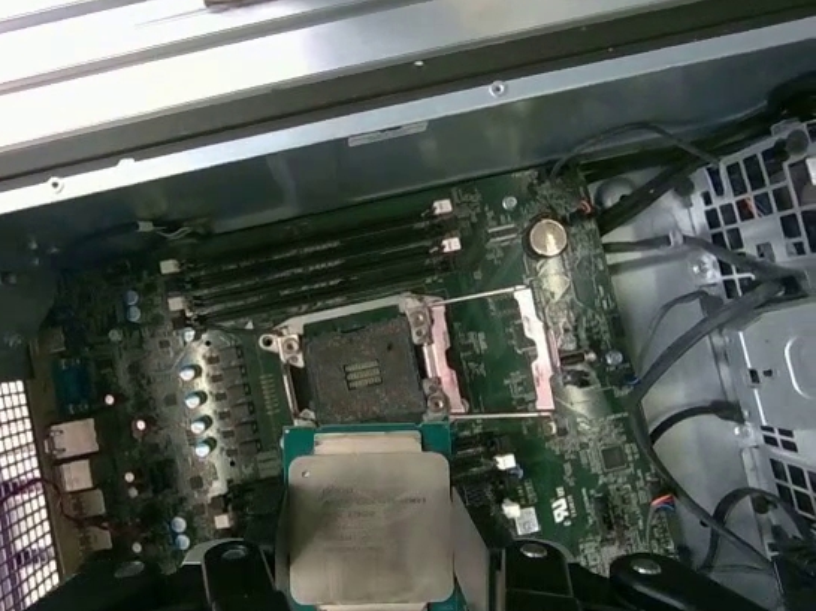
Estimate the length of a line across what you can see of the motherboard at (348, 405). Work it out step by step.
Physical size: about 30.4 cm
Edges: (50, 451), (628, 362)
Size in pixels = sqrt((628 - 50)^2 + (451 - 362)^2) = 585 px
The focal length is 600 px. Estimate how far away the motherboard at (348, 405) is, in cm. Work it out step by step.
Distance from the camera = focal length * physical size / size in pixels = 600 * 30.4 / 585 = 31.2 cm
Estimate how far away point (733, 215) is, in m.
0.31
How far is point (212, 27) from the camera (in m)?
0.36
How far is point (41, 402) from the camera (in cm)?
29.8
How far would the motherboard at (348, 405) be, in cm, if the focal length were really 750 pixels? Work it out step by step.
Distance from the camera = focal length * physical size / size in pixels = 750 * 30.4 / 585 = 39.0 cm
